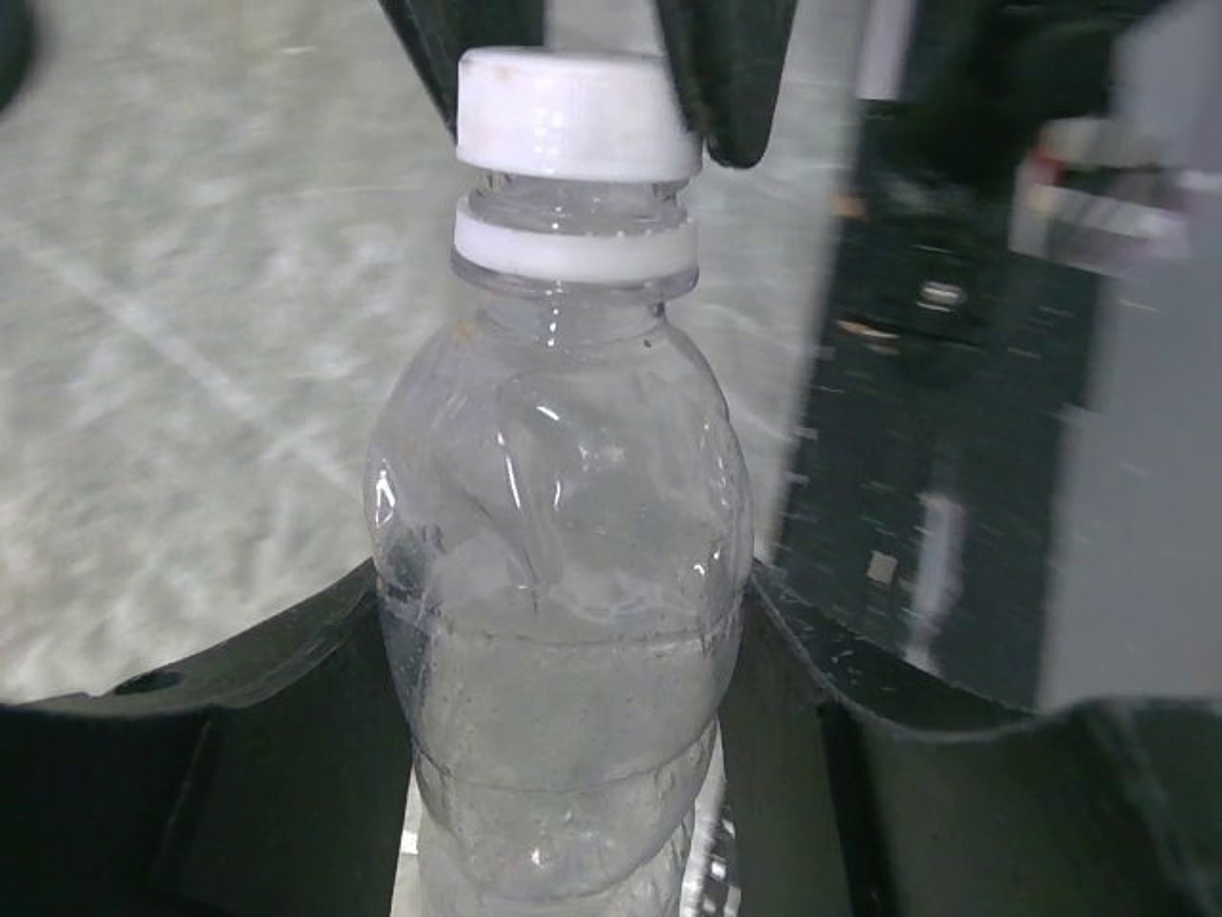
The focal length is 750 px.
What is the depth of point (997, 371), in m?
0.329
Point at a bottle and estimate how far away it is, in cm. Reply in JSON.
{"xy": [558, 507], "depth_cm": 9.0}
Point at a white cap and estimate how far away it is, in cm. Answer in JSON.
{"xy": [545, 113], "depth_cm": 7.6}
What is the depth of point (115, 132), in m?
0.367
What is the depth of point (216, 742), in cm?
6.3
